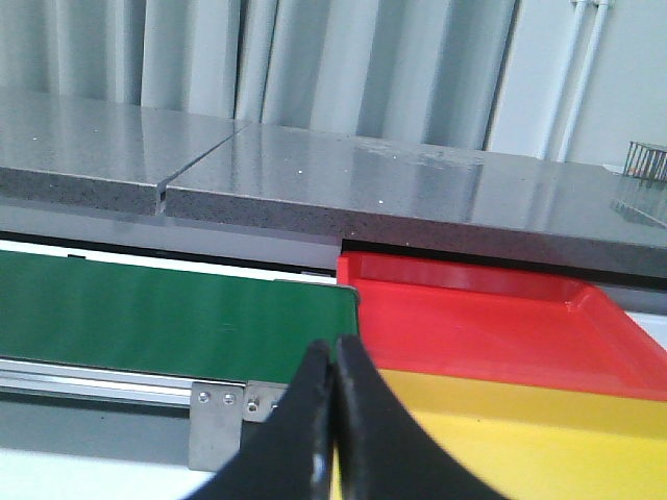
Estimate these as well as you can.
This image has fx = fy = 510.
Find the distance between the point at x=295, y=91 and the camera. The point at x=295, y=91 sits about 121.2 centimeters away.
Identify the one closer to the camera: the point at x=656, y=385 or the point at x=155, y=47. Pretty sure it's the point at x=656, y=385.
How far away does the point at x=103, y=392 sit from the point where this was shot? 32.3 centimeters, roughly.
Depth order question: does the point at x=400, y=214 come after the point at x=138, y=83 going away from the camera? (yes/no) No
